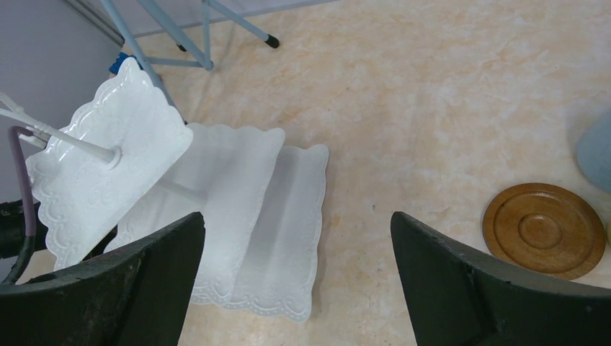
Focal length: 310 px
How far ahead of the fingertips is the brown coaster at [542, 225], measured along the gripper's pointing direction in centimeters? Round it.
Around 10 centimetres to go.
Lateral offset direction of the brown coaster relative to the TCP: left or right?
From what I can see, right.
